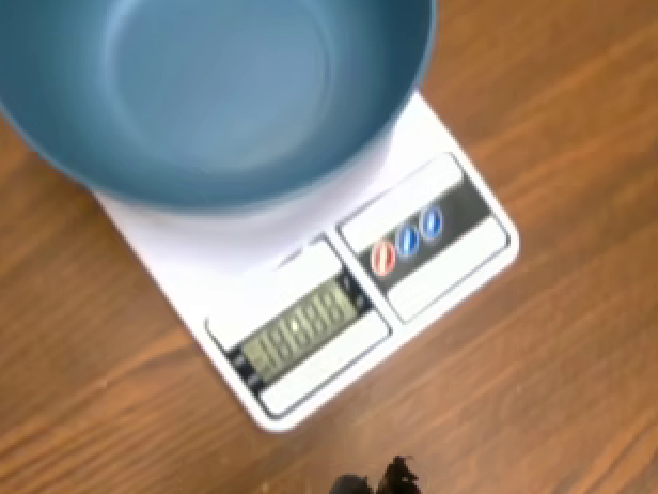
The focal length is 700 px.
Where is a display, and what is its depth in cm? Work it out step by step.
Location: (325, 313)
Endpoints: (252, 366), (347, 295)
Size in the image = √((347 - 252)² + (366 - 295)²) = 119 px
Actual size ≈ 5.4 cm
Distance from the camera = focal length × actual size / size in the image = 700 × 5.4 / 119 = 31.8 cm
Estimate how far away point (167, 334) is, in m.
0.323
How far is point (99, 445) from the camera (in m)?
0.311
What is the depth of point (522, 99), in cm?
36.7
